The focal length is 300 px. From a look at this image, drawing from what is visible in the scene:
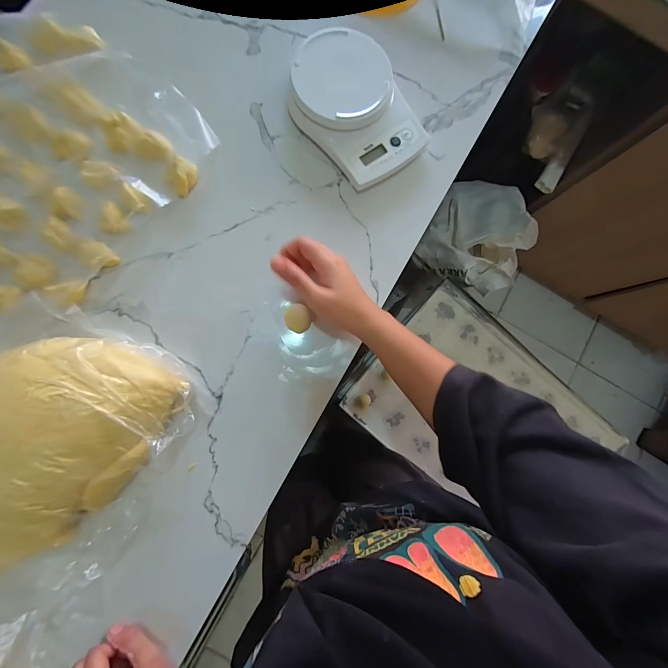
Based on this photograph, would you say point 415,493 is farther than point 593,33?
No

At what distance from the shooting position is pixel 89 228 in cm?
35.2

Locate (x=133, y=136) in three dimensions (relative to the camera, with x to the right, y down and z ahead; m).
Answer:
(-0.244, -0.241, 0.365)

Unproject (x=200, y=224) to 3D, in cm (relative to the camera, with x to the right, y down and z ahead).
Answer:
(-16.9, -13.8, 37.9)

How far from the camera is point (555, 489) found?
0.231m

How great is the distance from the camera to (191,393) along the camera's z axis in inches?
14.10

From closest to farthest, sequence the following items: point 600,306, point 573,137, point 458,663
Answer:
point 458,663 < point 573,137 < point 600,306

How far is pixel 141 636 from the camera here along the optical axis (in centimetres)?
32.1

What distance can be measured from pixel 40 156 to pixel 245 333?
0.319 m

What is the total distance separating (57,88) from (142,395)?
38.1 cm

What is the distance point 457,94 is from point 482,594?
0.558 meters

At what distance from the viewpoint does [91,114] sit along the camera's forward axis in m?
0.360

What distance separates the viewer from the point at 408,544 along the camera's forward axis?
22.7cm

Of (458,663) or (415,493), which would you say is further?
(415,493)

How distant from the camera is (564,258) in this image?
111.9 cm

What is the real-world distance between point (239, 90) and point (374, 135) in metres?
0.189

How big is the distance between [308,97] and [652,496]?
1.645 ft

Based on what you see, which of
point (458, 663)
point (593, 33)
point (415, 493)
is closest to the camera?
point (458, 663)

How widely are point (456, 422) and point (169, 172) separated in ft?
1.438

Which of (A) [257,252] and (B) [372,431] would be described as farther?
(B) [372,431]

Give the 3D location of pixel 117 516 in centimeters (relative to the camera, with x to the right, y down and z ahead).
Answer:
(-23.9, 20.1, 33.0)

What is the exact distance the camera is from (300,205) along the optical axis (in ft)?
1.295

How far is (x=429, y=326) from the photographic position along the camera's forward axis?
74.0 cm
